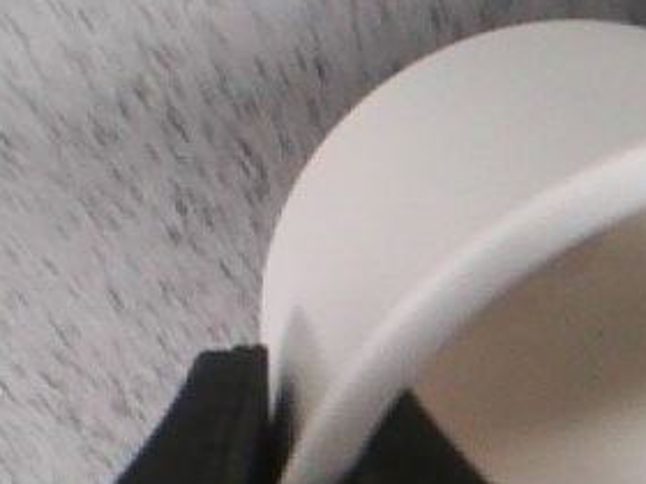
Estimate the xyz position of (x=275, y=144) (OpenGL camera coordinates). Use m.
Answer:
(-0.009, 0.019, -0.222)

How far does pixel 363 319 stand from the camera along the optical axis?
0.10 metres

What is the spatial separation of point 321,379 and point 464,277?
0.02m

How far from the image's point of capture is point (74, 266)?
9.31 inches

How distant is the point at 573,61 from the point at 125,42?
106 mm

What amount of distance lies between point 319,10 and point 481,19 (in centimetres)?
3.1

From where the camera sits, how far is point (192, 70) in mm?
224

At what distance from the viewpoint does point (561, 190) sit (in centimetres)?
8.6

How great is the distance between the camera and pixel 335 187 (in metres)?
0.17

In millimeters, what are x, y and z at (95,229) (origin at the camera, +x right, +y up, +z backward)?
(-47, 3, -234)

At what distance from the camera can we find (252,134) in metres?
0.22

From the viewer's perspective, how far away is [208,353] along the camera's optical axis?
0.12 m

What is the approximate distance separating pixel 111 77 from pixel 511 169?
14.4 centimetres

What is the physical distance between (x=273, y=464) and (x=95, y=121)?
5.53 inches

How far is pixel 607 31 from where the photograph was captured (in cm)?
19.2

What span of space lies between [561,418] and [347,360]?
102 mm

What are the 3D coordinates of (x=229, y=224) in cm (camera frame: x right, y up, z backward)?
(-1.9, 0.3, -22.7)

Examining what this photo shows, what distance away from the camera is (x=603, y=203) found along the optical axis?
8.5cm
